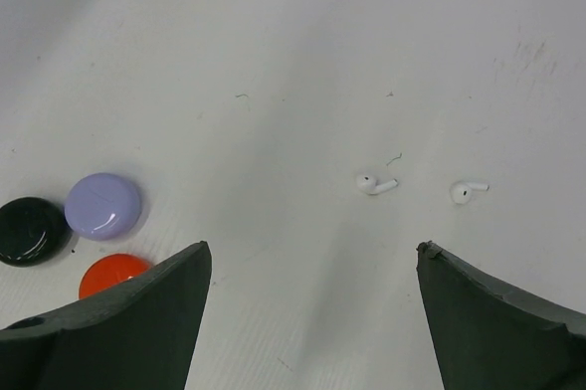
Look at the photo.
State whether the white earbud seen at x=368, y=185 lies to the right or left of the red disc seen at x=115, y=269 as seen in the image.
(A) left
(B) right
(B)
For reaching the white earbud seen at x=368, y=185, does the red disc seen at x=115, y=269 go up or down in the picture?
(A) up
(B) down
(A)
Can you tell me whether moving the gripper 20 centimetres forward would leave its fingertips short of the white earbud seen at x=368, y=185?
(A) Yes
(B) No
(B)
